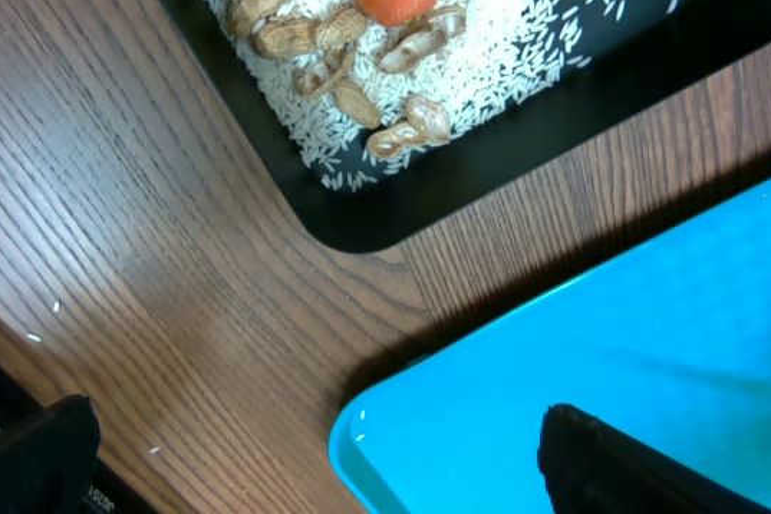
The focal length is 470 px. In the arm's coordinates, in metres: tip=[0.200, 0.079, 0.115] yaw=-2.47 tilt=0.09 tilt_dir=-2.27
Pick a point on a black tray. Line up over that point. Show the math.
Black tray: pixel (658, 55)
Going straight down, the gripper lands at: (294, 216)
Gap right in the image ≈ 0.135 m
Gap up in the image ≈ 0.067 m
Image right, in the arm's axes = (cos(yaw), sin(yaw)) = (cos(-2.47), sin(-2.47)) = (-0.783, -0.622)
Image up, in the arm's axes = (-sin(yaw), cos(yaw)) = (0.622, -0.783)
Move = gap right × image right + gap up × image up = 0.135 × (-0.783, -0.622) + 0.067 × (0.622, -0.783) = (-0.064, -0.136) m
Goal = tip + move = (0.200, 0.079) + (-0.064, -0.136) = (0.136, -0.057) m
Length of the move = √((-0.064)² + (-0.136)²) = 0.150 m
Already lined up (within 0.02 m)? 0.150 ≥ 0.02, so no
